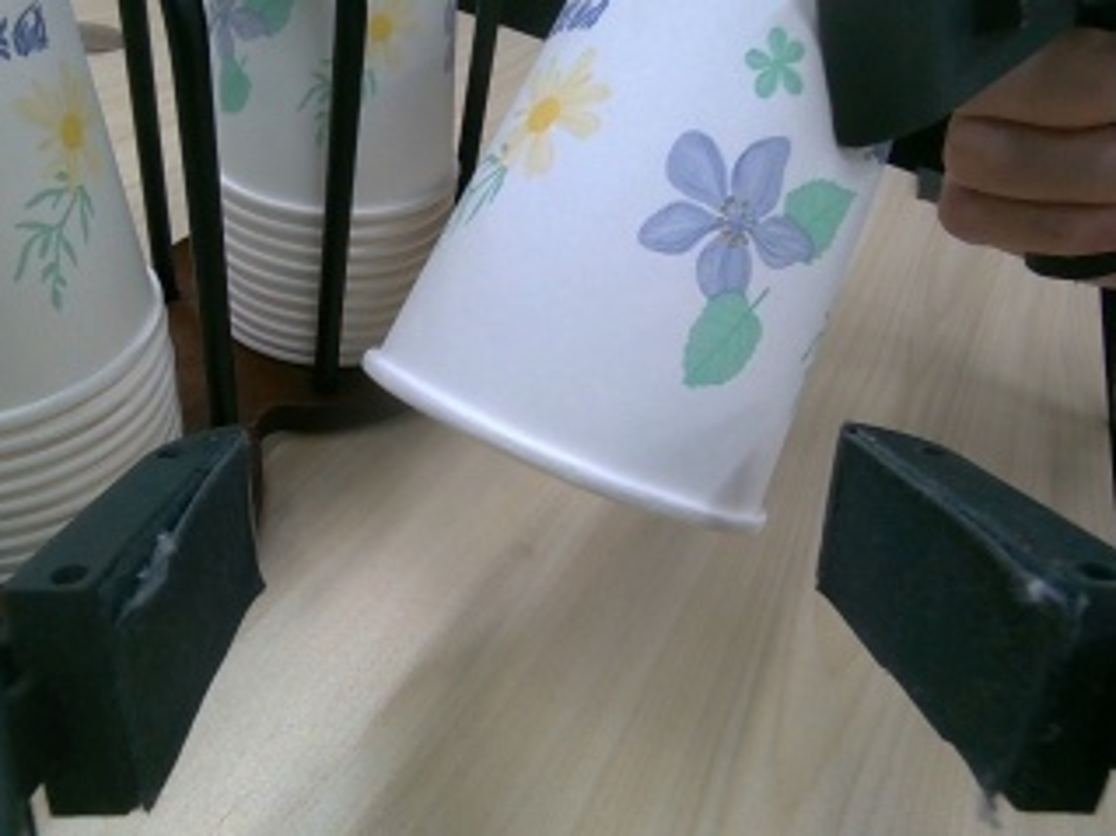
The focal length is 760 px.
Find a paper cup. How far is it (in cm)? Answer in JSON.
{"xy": [606, 334], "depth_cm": 10.0}
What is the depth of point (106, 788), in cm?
6.5
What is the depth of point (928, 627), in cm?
6.9
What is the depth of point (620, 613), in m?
0.194
